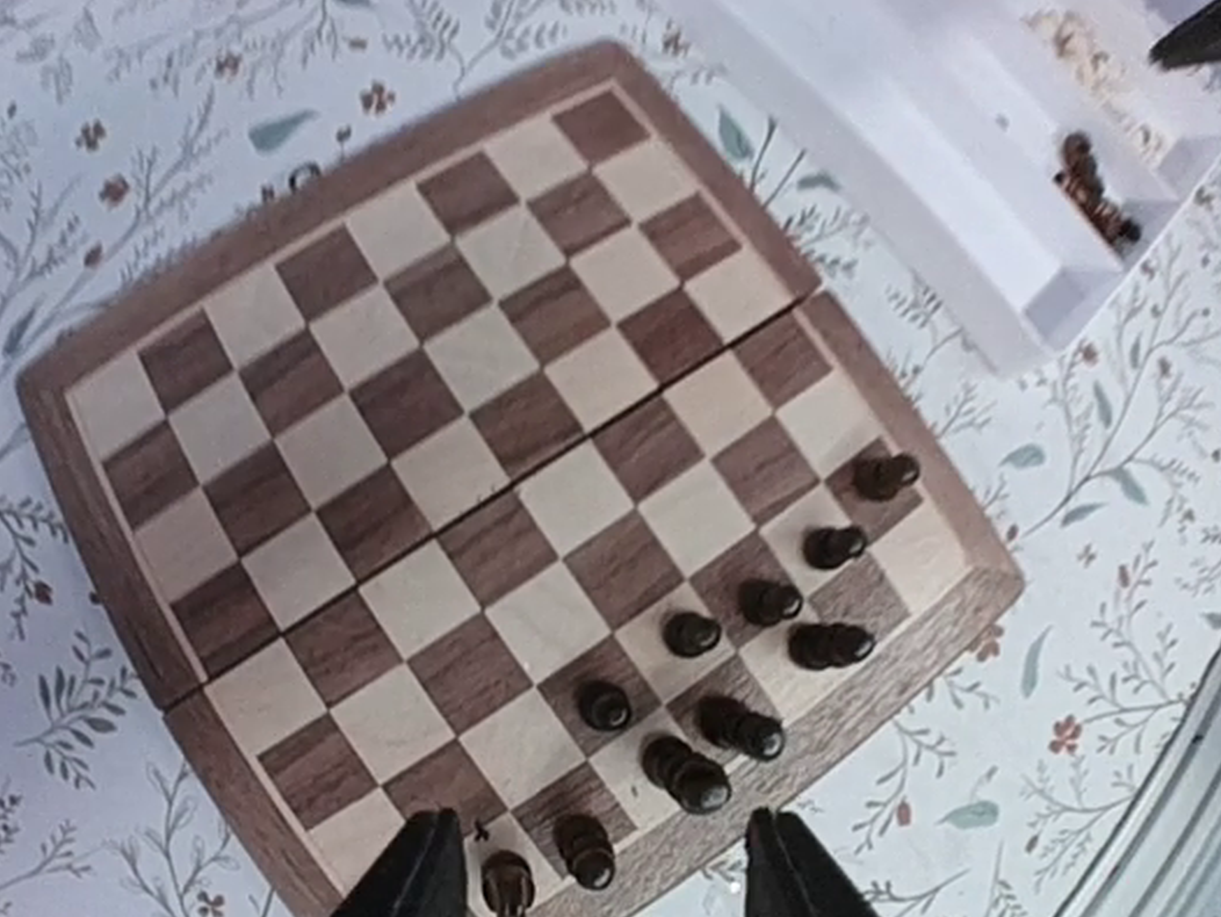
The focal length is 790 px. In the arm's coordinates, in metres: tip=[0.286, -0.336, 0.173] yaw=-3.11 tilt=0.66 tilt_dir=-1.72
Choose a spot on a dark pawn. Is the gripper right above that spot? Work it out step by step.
Dark pawn: pixel (690, 776)
Going straight down, the gripper lands at: (539, 706)
Error right in the picture: about 0.039 m
Error up in the picture: about -0.014 m
Picture right, in the arm's axes = (cos(yaw), sin(yaw)) = (cos(-3.11), sin(-3.11)) = (-1.000, -0.032)
Picture up, in the arm's axes = (-sin(yaw), cos(yaw)) = (0.032, -1.000)
Move = error right * picture right + error up * picture up = 0.039 * (-1.000, -0.032) + (-0.014) * (0.032, -1.000) = (-0.039, 0.013) m
New position = tip + move = (0.286, -0.336) + (-0.039, 0.013) = (0.247, -0.323) m
Length of the move = sqrt((-0.039)^2 + 0.013^2) = 0.041 m
Lined up (within 0.02 m)? 0.041 >= 0.02, so no
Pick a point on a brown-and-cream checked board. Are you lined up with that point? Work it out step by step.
Brown-and-cream checked board: pixel (483, 409)
Going straight down, the gripper lands at: (539, 706)
Error right in the picture: about -0.019 m
Error up in the picture: about 0.099 m
Picture right, in the arm's axes = (cos(yaw), sin(yaw)) = (cos(-3.11), sin(-3.11)) = (-1.000, -0.032)
Picture up, in the arm's axes = (-sin(yaw), cos(yaw)) = (0.032, -1.000)
Move = error right * picture right + error up * picture up = -0.019 * (-1.000, -0.032) + 0.099 * (0.032, -1.000) = (0.022, -0.098) m
New position = tip + move = (0.286, -0.336) + (0.022, -0.098) = (0.308, -0.434) m
Length of the move = sqrt(0.022^2 + (-0.098)^2) = 0.100 m
Lined up (within 0.02 m)? 0.100 >= 0.02, so no
